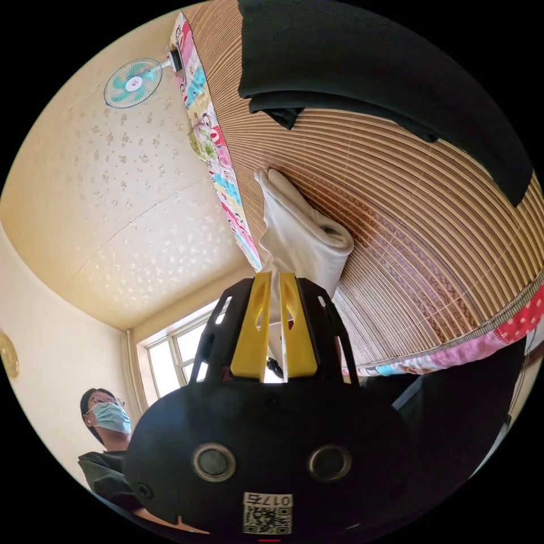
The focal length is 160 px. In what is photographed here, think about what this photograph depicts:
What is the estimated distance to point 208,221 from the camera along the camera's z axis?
5.713 ft

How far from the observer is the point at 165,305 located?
7.615ft

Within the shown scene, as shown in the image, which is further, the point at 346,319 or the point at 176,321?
the point at 176,321

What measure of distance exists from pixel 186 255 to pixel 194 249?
14.9 centimetres

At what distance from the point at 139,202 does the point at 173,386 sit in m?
2.771

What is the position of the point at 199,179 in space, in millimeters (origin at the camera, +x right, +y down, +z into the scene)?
(-716, -982, 1303)

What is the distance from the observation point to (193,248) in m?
1.904

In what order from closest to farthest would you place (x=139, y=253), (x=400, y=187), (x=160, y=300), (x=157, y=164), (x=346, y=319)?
(x=400, y=187) → (x=346, y=319) → (x=157, y=164) → (x=139, y=253) → (x=160, y=300)

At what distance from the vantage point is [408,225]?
6.27 inches

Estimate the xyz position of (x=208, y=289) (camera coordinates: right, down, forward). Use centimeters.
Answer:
(-103.1, 17.8, 247.4)

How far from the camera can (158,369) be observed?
216.4cm

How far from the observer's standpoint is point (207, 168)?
1.260 meters

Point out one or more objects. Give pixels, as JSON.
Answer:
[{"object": "long sleeve", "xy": [300, 238]}, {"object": "fan", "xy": [134, 81]}, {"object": "person", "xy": [107, 420]}, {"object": "folded black garment", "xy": [368, 72]}]

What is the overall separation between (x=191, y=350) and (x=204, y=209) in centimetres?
218.2

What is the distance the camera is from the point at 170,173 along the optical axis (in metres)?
1.105

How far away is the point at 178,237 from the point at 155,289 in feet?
3.164

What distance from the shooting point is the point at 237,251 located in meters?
2.344

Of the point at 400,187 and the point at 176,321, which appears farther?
the point at 176,321
